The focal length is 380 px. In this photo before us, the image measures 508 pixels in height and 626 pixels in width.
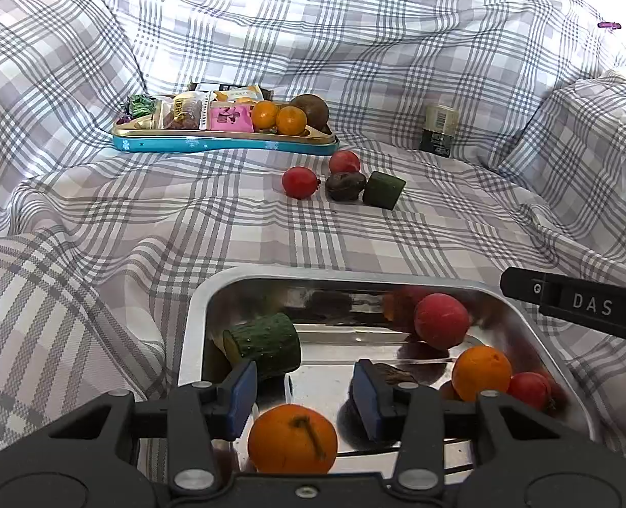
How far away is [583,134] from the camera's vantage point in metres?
0.449

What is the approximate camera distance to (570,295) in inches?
5.44

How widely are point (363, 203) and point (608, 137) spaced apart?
376 millimetres

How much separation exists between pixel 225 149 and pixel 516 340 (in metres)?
0.364

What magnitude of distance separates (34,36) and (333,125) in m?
0.506

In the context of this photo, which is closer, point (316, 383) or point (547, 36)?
point (316, 383)

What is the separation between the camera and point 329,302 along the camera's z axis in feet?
0.869

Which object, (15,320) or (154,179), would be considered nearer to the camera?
(15,320)

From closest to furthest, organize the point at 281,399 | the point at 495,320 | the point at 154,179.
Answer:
the point at 281,399
the point at 495,320
the point at 154,179

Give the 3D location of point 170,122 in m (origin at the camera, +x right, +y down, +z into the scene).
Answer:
(-0.178, -0.168, 0.436)

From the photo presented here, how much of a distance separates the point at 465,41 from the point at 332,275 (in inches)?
21.08

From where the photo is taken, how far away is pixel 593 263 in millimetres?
290

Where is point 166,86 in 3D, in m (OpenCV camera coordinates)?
(-0.252, -0.295, 0.578)

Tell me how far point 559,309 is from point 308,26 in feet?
1.863

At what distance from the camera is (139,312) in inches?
8.05

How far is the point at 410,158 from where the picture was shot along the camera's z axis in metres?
0.559

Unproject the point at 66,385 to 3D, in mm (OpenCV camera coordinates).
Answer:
(-90, 46, 110)

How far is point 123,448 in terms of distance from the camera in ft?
0.222

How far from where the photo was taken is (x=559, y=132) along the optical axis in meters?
0.515

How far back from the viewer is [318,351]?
24.2 cm

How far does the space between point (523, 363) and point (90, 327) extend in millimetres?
283

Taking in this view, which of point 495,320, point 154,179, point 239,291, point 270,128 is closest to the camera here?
point 239,291

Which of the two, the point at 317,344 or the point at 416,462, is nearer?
the point at 416,462
